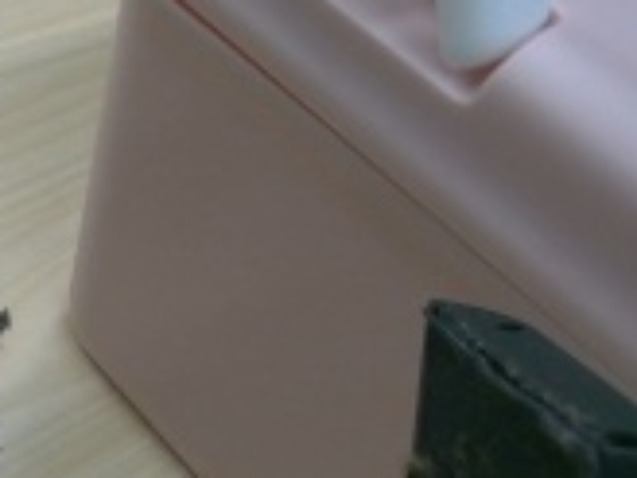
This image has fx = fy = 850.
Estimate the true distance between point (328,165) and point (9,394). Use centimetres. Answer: As the crow flies, point (328,165) to point (9,394) is 13.0 cm.
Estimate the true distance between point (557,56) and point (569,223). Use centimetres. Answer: As the crow flies, point (557,56) to point (569,223) is 2.4 cm.
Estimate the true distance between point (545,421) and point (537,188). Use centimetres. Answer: As the crow flies, point (545,421) to point (537,188) is 5.9 cm.
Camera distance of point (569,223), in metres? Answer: Point (569,223) has a depth from the camera of 0.132 m.
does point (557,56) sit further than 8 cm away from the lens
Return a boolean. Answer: true
